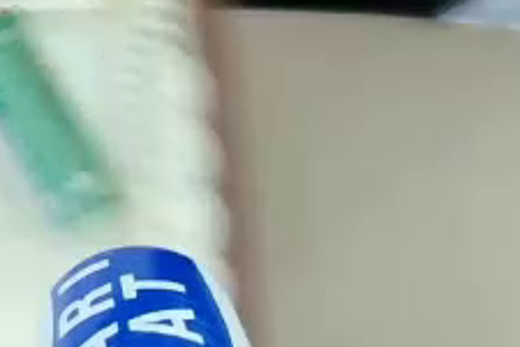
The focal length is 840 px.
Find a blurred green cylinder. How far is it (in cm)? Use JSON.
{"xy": [28, 116], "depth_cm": 46.0}
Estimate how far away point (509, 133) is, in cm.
56.6
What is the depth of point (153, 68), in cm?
43.2
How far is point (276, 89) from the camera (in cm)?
53.5
